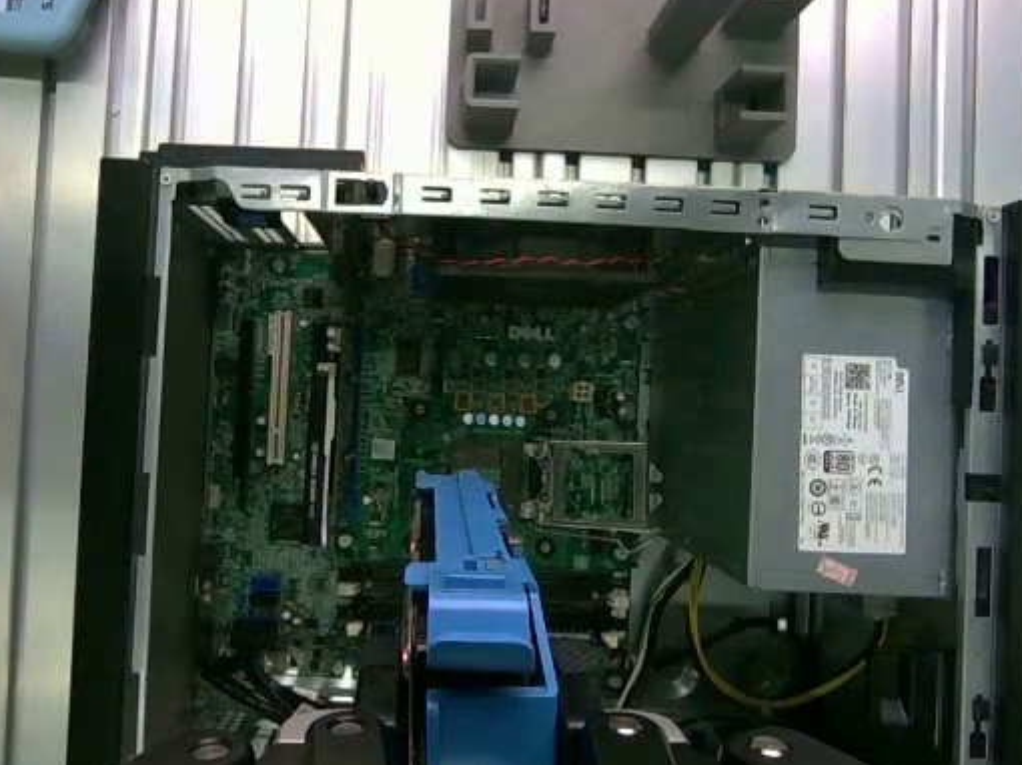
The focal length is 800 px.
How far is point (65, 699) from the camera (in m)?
0.47
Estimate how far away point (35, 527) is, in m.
0.47
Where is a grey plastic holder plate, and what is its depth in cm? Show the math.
Location: (654, 45)
Edge pixels: (453, 5), (795, 21)
Size in pixels = √((795 − 453)² + (21 − 5)²) = 342 px
Physical size ≈ 19.9 cm
Distance = focal length × physical size / size in pixels = 800 × 19.9 / 342 = 46.5 cm
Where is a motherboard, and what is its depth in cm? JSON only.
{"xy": [365, 381], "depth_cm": 45.4}
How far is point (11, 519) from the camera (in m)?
0.47
